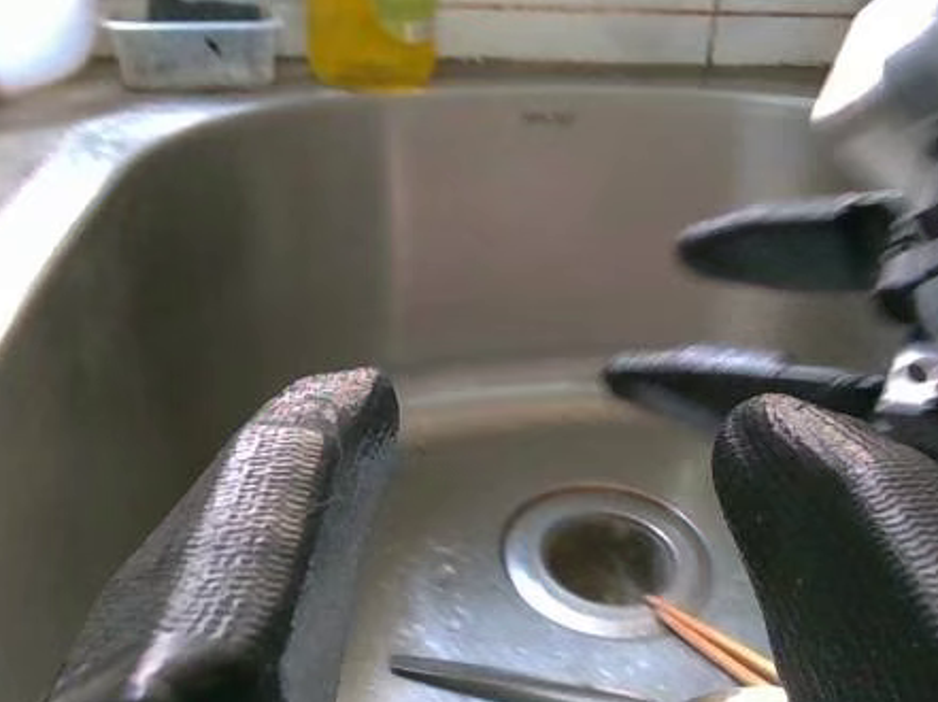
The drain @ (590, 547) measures 10.3 centimeters across.
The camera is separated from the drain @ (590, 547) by 44.5 centimeters.
